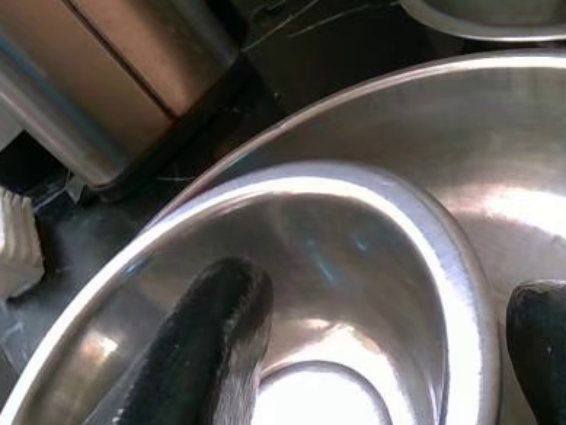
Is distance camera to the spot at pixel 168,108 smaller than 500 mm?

Yep.

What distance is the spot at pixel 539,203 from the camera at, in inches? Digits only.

5.7

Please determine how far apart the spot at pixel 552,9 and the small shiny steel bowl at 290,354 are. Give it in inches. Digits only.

5.4

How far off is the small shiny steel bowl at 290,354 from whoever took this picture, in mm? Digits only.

152

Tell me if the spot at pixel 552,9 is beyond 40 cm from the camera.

Nope.

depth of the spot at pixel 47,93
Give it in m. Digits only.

0.276

